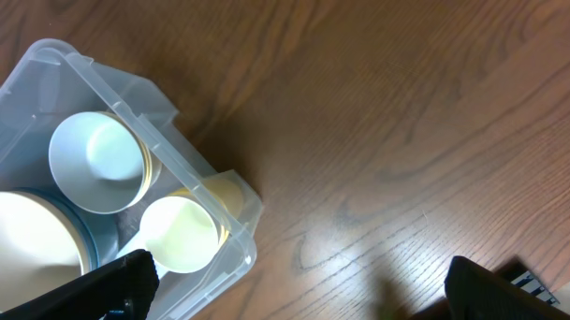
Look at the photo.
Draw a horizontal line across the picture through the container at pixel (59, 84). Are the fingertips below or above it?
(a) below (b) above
a

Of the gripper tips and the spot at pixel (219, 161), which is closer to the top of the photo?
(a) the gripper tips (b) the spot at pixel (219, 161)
b

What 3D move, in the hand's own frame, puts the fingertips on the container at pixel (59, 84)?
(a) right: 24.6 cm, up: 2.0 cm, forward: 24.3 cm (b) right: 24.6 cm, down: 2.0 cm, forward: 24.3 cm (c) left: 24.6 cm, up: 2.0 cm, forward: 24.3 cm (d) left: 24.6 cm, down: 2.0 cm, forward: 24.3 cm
c

